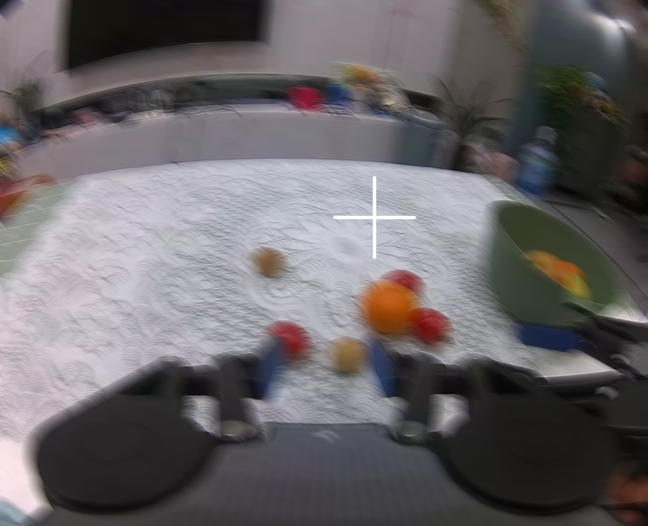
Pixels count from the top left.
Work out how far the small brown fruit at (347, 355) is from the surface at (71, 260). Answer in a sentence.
Between the small brown fruit at (347, 355) and the surface at (71, 260), the distance is 34.4 centimetres.
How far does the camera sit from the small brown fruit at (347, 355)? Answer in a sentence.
The distance between the camera and the small brown fruit at (347, 355) comes out to 21.6 centimetres.
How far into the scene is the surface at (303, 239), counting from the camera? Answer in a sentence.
The distance between the lens and the surface at (303, 239) is 35.6 centimetres.
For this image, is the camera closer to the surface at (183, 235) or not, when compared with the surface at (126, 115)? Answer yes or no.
Yes
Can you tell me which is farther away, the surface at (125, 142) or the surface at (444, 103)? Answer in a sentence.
Of the surface at (125, 142) and the surface at (444, 103), the camera is farther from the surface at (444, 103).
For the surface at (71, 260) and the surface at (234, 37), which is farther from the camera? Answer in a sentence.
Between the surface at (71, 260) and the surface at (234, 37), the more distant from the lens is the surface at (234, 37).
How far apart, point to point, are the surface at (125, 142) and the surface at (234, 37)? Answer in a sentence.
Going straight from the surface at (125, 142) to the surface at (234, 37) covers 79.7 centimetres.
